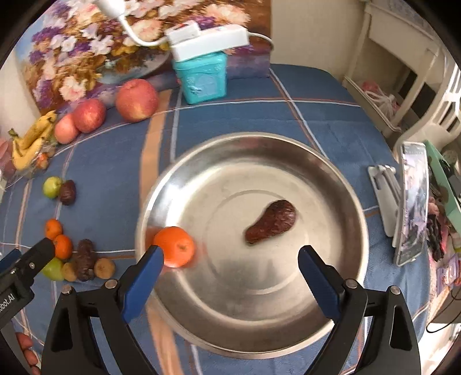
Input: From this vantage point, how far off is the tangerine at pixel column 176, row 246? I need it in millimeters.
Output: Around 144 millimeters.
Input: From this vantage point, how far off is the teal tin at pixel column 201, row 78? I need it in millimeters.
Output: Around 220 millimeters.
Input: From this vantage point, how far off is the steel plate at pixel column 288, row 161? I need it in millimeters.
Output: Around 195 millimeters.
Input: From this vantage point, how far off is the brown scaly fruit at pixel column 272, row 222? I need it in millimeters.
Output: Around 155 millimeters.
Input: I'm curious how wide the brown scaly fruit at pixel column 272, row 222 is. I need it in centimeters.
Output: Around 2.5 centimeters.
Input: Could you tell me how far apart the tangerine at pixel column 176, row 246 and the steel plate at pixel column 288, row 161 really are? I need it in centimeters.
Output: Around 15.0 centimeters.
